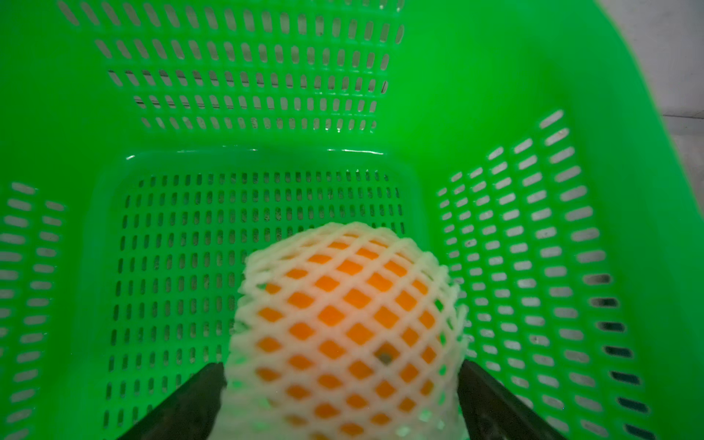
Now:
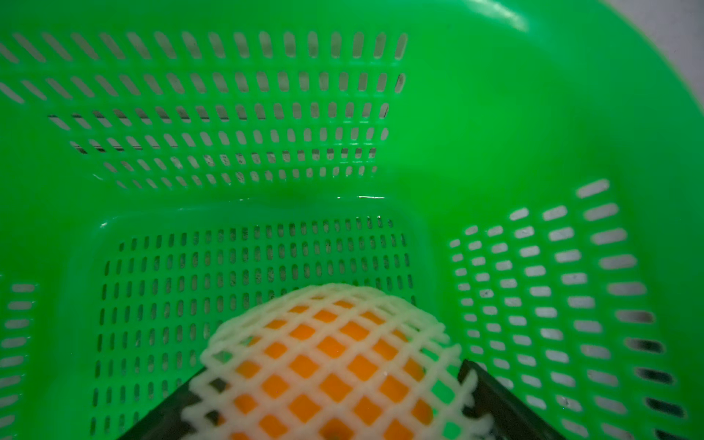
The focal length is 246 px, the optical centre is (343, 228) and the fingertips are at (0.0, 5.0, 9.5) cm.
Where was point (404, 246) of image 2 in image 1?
[398, 198]
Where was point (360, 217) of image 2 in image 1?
[359, 171]
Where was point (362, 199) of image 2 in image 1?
[362, 153]
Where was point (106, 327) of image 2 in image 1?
[127, 253]
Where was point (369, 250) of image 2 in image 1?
[367, 199]
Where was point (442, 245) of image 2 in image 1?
[432, 195]
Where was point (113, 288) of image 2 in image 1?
[133, 219]
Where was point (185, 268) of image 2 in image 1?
[200, 204]
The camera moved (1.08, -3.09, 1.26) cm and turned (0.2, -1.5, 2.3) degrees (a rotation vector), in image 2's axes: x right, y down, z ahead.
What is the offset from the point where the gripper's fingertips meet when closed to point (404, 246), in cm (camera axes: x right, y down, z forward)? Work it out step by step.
In image 1: (398, 198)
Lens distortion: small
With the camera's turn undone = (398, 198) rotated by (-0.2, 1.5, -2.3) degrees = (404, 196)
Parallax in y = 196 - 246 = -50 px
Pixels from centre = 196 - 228 = -32 px
Depth = (focal length * move down - pixels from centre * move ahead) / parallax = (246 * (-3.09) - (-32) * 1.26) / (-50) = (-760.14 - (-40.32)) / (-50) = -719.82 / (-50) = 14.4 cm
Right of the camera = (x - centre x) * depth / focal length = (404 - 343) * 14.4 / 246 = 3.6 cm
Down from the camera = (y - centre y) * depth / focal length = (246 - 228) * 14.4 / 246 = 1.1 cm
Offset = (right, down, depth) - fingertips = (3.6, 1.1, 14.4) - (0.0, 5.0, 9.5) = (3.6, -3.9, 4.9) cm
Between the fingers? no
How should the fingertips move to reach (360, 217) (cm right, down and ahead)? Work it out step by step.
In image 1: (359, 171)
Lens distortion: small
With the camera's turn undone = (359, 171) rotated by (-0.2, 1.5, -2.3) degrees = (363, 171)
Parallax in y = 171 - 217 = -46 px
Pixels from centre = 171 - 228 = -57 px
Depth = (focal length * move down - pixels from centre * move ahead) / parallax = (246 * (-3.09) - (-57) * 1.26) / (-46) = (-760.14 - (-71.82)) / (-46) = -688.32 / (-46) = 15.0 cm
Right of the camera = (x - centre x) * depth / focal length = (360 - 343) * 15.0 / 246 = 1.0 cm
Down from the camera = (y - centre y) * depth / focal length = (217 - 228) * 15.0 / 246 = -0.7 cm
Offset = (right, down, depth) - fingertips = (1.0, -0.7, 15.0) - (0.0, 5.0, 9.5) = (1.0, -5.7, 5.5) cm
Between the fingers? no
